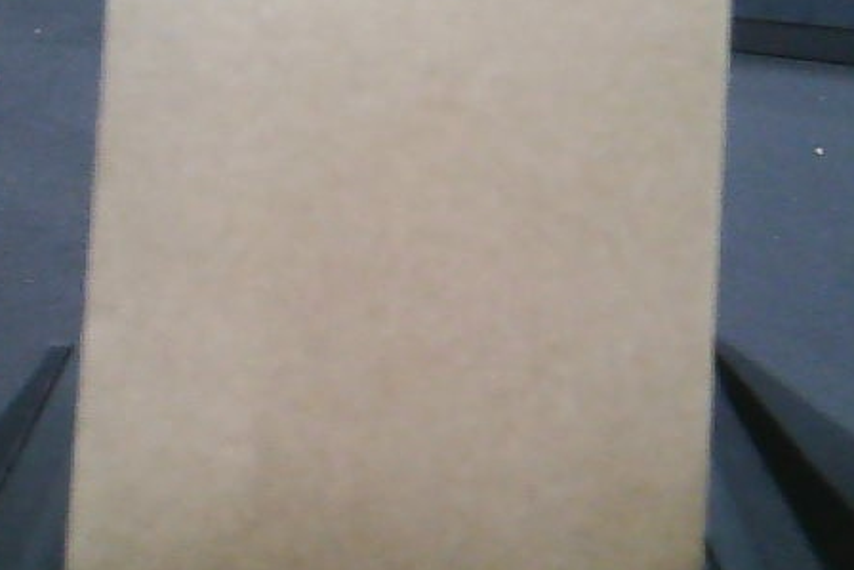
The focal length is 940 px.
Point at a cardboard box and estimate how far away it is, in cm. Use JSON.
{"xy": [408, 159], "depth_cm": 8.4}
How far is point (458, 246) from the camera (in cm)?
8.4
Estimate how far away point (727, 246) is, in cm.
68.9
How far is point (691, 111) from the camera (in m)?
0.09
